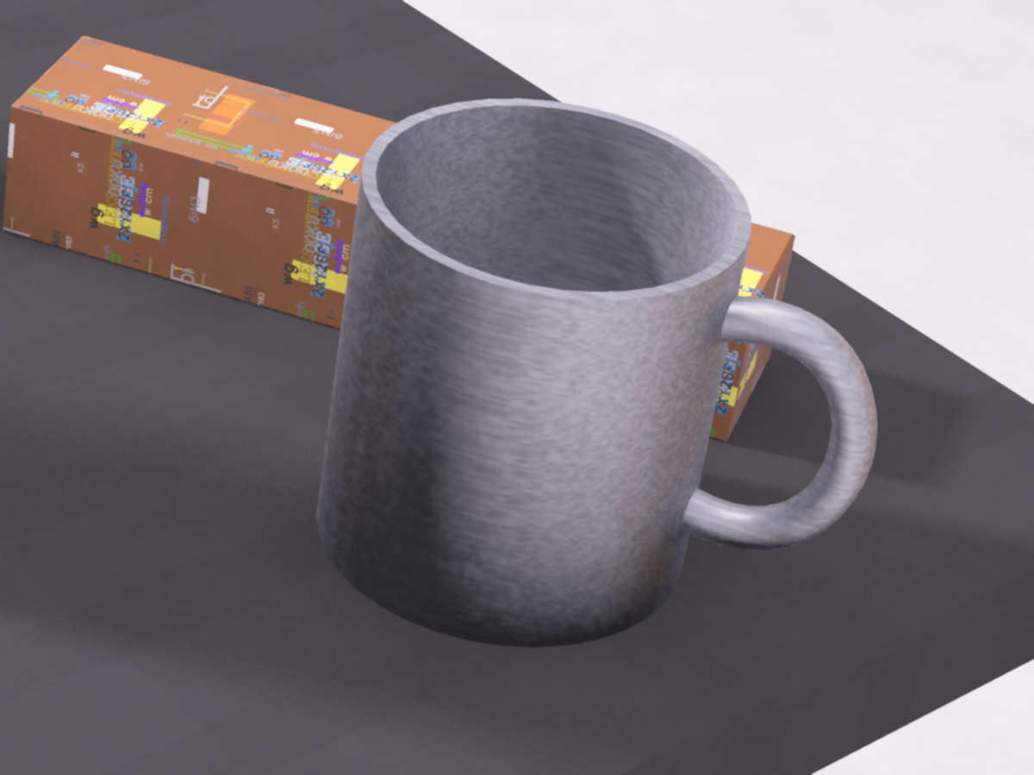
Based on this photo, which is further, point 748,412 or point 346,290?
point 748,412

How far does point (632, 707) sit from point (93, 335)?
0.177 meters

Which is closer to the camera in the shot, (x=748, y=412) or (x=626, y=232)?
(x=626, y=232)

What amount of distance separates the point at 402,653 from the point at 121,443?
9.5 cm

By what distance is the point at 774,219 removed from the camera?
108.21 inches

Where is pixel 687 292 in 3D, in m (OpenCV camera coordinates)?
(0.035, -0.020, 0.699)

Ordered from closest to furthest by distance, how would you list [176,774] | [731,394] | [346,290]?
1. [176,774]
2. [346,290]
3. [731,394]

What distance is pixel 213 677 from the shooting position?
2.342ft

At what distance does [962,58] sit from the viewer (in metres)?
3.044

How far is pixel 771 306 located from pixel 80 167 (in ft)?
0.665

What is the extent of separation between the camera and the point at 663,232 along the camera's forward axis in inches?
29.96

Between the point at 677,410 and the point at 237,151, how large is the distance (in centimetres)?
16.2

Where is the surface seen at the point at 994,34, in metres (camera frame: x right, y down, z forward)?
(0.437, -0.323, 3.095)

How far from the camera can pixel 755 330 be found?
0.718m

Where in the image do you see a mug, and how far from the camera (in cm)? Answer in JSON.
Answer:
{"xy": [547, 398], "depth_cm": 70.2}

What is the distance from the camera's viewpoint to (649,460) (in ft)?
2.366

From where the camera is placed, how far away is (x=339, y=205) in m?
0.817

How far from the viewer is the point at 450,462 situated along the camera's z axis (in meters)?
0.715
